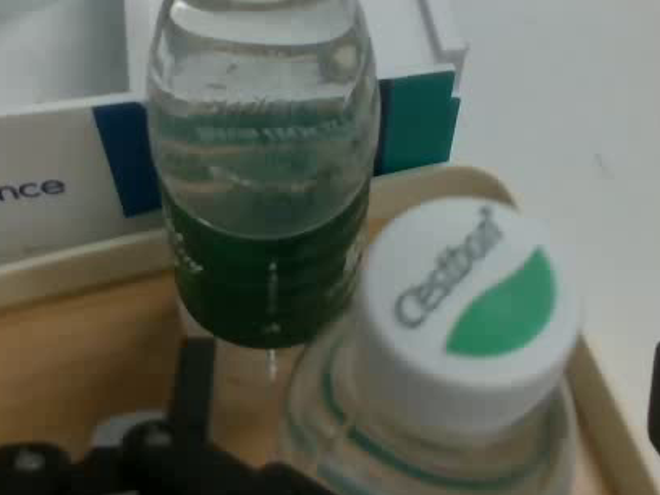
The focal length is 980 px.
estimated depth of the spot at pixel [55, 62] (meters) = 0.409
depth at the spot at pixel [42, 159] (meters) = 0.316
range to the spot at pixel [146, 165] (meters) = 0.328
